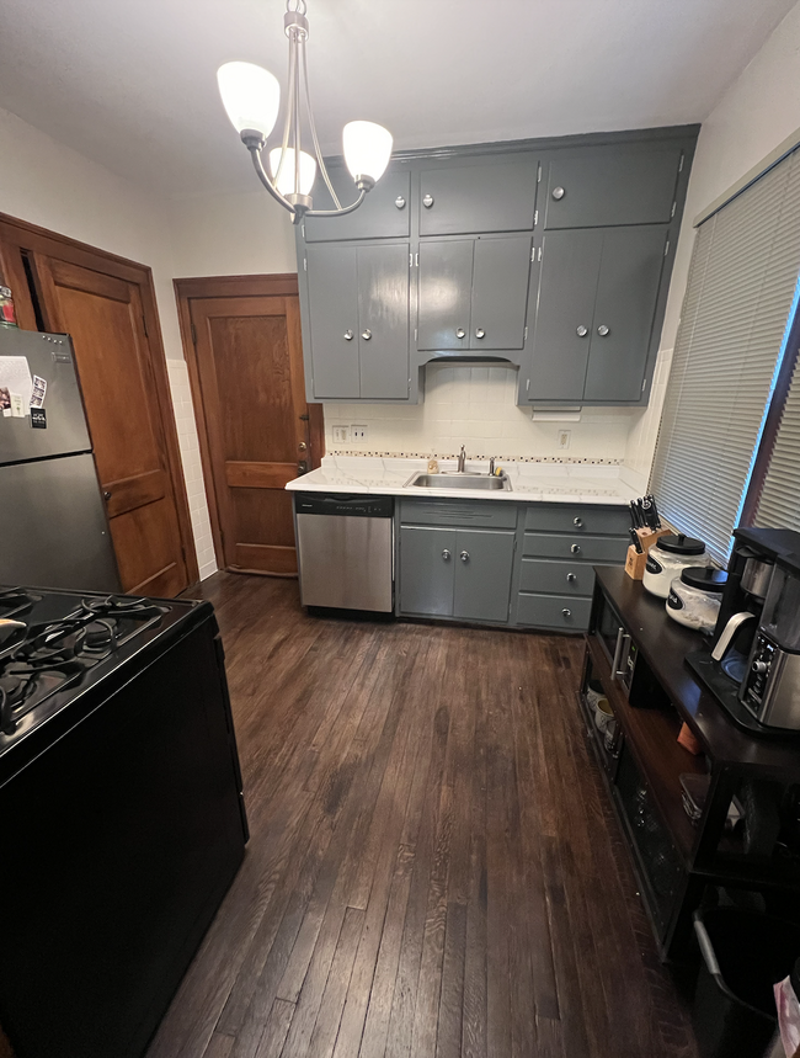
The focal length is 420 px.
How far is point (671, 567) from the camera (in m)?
1.526
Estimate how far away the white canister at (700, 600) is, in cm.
133.0
